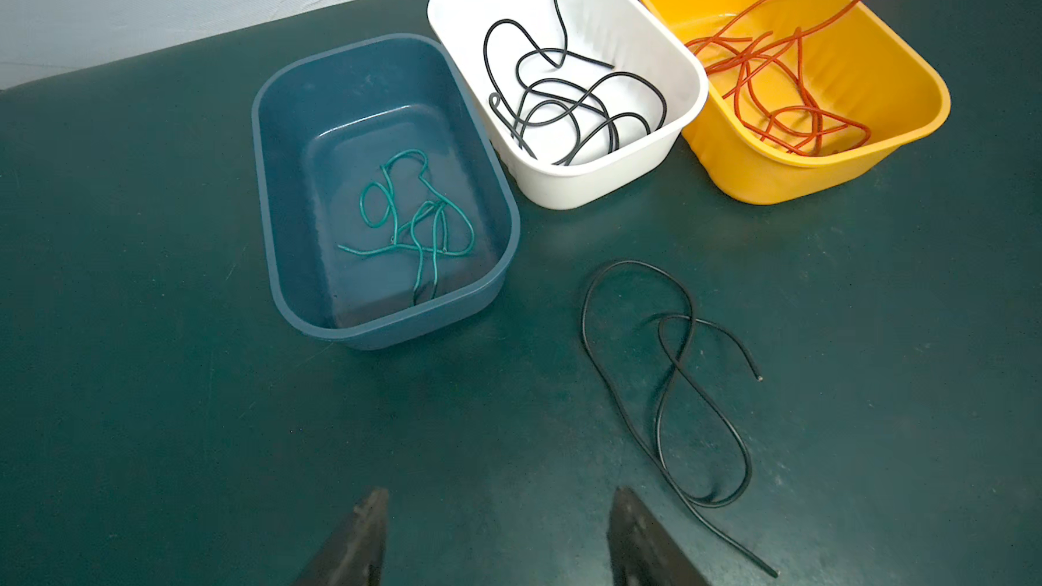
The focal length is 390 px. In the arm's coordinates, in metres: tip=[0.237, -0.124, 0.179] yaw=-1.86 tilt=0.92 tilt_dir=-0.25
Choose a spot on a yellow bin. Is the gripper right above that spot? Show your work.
Yellow bin: pixel (868, 78)
Where the gripper would land: (501, 504)
Error right in the picture ≈ 0.314 m
Error up in the picture ≈ 0.296 m
Picture right, in the arm's axes = (cos(yaw), sin(yaw)) = (cos(-1.86), sin(-1.86)) = (-0.285, -0.958)
Picture up, in the arm's axes = (-sin(yaw), cos(yaw)) = (0.958, -0.285)
Move = error right × picture right + error up × picture up = 0.314 × (-0.285, -0.958) + 0.296 × (0.958, -0.285) = (0.194, -0.385) m
Goal = tip + move = (0.237, -0.124) + (0.194, -0.385) = (0.431, -0.509) m
Distance to move = √(0.194² + (-0.385)²) = 0.431 m
Lined up (within 0.02 m)? 0.431 ≥ 0.02, so no
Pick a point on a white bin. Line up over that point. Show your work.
White bin: pixel (615, 32)
Where the gripper would land: (501, 504)
Error right in the picture ≈ 0.113 m
Error up in the picture ≈ 0.364 m
Picture right, in the arm's axes = (cos(yaw), sin(yaw)) = (cos(-1.86), sin(-1.86)) = (-0.285, -0.958)
Picture up, in the arm's axes = (-sin(yaw), cos(yaw)) = (0.958, -0.285)
Move = error right × picture right + error up × picture up = 0.113 × (-0.285, -0.958) + 0.364 × (0.958, -0.285) = (0.317, -0.212) m
Goal = tip + move = (0.237, -0.124) + (0.317, -0.212) = (0.554, -0.336) m
Distance to move = √(0.317² + (-0.212)²) = 0.381 m
Lined up already (within 0.02 m)? 0.381 ≥ 0.02, so no
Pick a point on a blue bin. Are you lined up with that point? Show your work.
Blue bin: pixel (375, 98)
Where the gripper would land: (501, 504)
Error right in the picture ≈ -0.114 m
Error up in the picture ≈ 0.320 m
Picture right, in the arm's axes = (cos(yaw), sin(yaw)) = (cos(-1.86), sin(-1.86)) = (-0.285, -0.958)
Picture up, in the arm's axes = (-sin(yaw), cos(yaw)) = (0.958, -0.285)
Move = error right × picture right + error up × picture up = -0.114 × (-0.285, -0.958) + 0.320 × (0.958, -0.285) = (0.339, 0.018) m
Goal = tip + move = (0.237, -0.124) + (0.339, 0.018) = (0.576, -0.106) m
Distance to move = √(0.339² + 0.018²) = 0.339 m
Lined up (within 0.02 m)? 0.339 ≥ 0.02, so no
